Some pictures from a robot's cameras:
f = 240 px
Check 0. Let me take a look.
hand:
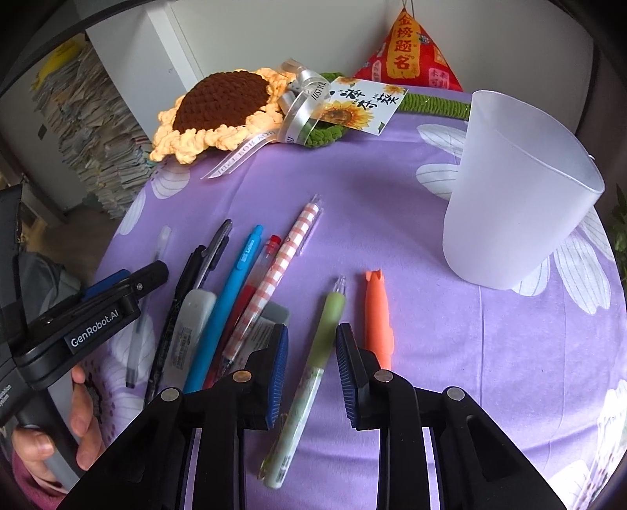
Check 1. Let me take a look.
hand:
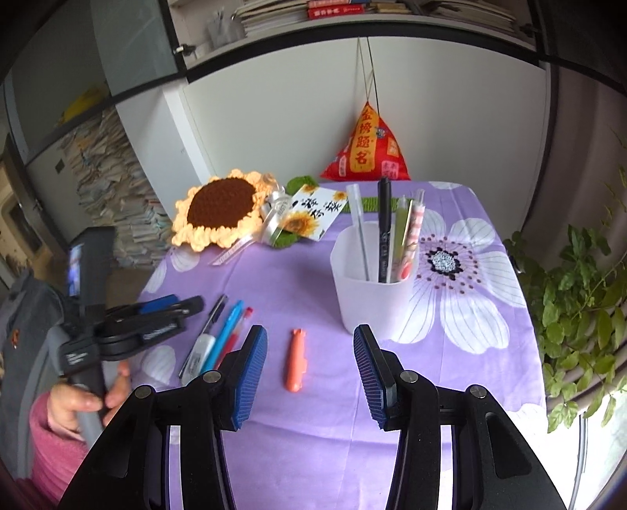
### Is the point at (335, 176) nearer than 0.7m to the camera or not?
Yes.

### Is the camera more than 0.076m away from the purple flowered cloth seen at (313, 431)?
Yes.

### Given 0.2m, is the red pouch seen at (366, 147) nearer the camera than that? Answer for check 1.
No.

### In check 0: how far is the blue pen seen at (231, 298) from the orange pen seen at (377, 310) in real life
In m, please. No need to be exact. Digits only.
0.09

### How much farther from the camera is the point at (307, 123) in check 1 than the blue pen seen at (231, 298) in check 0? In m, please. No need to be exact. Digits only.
0.41

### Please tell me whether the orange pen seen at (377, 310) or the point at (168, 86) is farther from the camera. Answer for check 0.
point at (168, 86)

